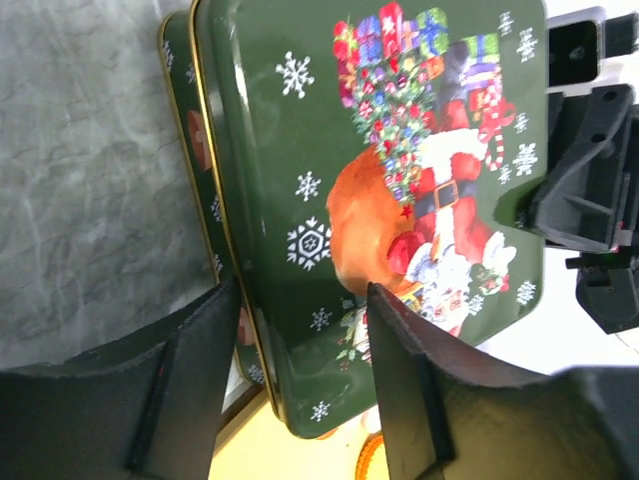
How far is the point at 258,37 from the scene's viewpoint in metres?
0.113

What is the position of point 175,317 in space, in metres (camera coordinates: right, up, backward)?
(-0.038, -0.020, -0.103)

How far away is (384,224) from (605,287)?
0.862 ft

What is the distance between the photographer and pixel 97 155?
12.4 cm

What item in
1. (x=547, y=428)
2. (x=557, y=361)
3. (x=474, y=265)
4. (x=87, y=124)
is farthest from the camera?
(x=557, y=361)

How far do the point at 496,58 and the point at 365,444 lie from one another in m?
0.299

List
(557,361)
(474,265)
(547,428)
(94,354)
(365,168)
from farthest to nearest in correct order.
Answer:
(557,361)
(474,265)
(365,168)
(94,354)
(547,428)

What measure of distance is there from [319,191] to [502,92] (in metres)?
0.106

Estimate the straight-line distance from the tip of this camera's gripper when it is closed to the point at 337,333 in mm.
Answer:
23

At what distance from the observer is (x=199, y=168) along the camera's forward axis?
141 mm

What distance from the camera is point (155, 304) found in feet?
0.487

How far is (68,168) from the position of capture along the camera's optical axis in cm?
11.8

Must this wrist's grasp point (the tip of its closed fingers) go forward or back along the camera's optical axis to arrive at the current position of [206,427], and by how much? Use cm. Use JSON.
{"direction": "back", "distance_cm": 4.2}

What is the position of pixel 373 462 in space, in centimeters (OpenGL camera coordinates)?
(4.6, -18.3, -32.3)

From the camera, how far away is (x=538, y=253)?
8.52 inches

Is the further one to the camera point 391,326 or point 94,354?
point 391,326

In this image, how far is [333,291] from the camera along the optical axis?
147 millimetres

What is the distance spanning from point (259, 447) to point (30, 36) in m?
0.200

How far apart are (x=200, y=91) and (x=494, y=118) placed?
131mm

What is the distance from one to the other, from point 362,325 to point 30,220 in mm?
119

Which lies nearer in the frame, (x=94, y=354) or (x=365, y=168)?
(x=94, y=354)

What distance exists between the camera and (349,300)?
15.3cm

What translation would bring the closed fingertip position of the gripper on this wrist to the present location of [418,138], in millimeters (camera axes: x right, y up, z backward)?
(46, 59, -5)

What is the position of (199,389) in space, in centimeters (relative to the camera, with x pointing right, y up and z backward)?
(-3.1, -3.8, -10.0)

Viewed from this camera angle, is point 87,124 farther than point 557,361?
No

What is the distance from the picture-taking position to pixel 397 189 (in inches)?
6.09

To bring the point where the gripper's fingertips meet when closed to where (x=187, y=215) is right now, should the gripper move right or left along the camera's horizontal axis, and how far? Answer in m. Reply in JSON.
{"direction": "left", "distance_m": 0.046}
